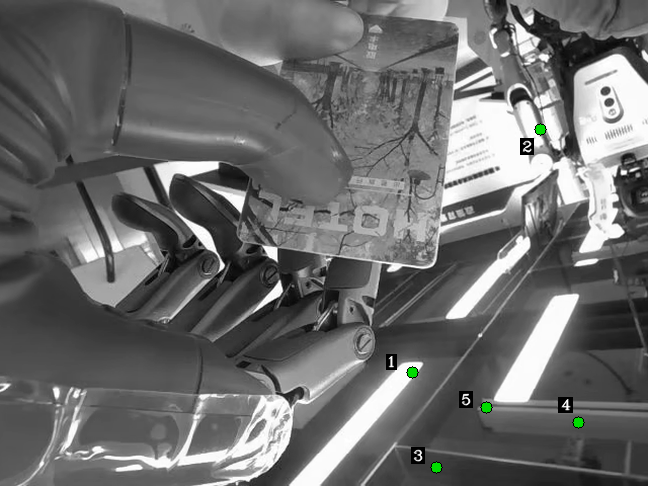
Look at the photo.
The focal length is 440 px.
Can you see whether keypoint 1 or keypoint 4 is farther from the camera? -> keypoint 1
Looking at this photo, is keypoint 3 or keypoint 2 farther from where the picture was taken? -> keypoint 3
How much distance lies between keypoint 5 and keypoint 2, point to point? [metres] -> 1.50 m
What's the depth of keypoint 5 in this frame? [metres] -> 2.35 m
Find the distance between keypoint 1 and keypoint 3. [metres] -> 1.18 m
